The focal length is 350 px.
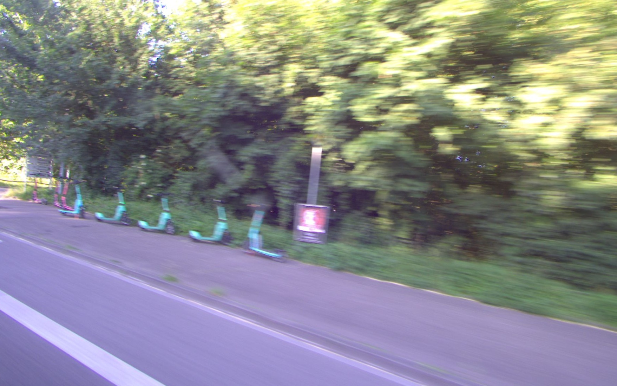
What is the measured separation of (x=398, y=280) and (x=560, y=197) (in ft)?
10.7

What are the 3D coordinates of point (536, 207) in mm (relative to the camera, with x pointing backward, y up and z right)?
(-6822, -271, 4419)

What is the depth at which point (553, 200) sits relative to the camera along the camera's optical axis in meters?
6.51

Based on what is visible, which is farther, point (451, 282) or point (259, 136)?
point (259, 136)

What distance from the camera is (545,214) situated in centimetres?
680

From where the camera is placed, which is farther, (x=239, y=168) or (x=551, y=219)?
(x=239, y=168)

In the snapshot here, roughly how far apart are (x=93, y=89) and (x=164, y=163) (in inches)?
136

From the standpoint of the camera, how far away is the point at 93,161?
14.2 metres

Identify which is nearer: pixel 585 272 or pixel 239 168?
pixel 585 272

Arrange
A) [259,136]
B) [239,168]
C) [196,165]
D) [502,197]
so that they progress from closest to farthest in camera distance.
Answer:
[502,197] → [259,136] → [239,168] → [196,165]

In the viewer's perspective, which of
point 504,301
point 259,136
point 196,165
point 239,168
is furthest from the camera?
point 196,165

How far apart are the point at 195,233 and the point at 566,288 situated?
832 cm

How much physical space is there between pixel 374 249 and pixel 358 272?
5.31ft

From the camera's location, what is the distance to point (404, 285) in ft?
22.4

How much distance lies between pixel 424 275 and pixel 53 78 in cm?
1296

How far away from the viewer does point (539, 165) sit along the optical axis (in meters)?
6.88

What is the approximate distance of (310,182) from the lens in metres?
9.79

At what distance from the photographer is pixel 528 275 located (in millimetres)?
6715

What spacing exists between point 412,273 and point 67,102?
1319 centimetres

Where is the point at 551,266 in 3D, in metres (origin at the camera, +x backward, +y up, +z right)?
(-6.96, -1.41, 4.84)

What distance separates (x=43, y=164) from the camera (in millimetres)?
17091

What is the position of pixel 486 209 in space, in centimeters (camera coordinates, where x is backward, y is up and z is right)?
(-768, -35, 390)

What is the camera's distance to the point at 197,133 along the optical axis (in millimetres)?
11545
